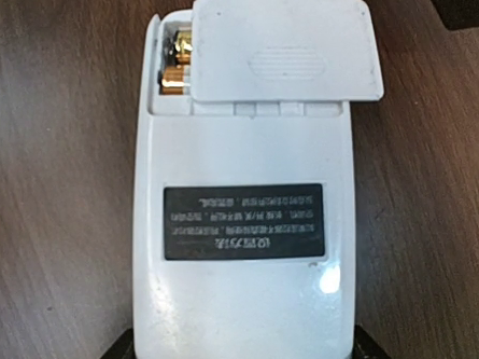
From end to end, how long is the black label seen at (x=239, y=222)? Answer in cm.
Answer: 4 cm.
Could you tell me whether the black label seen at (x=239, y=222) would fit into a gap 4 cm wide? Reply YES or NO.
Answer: YES.
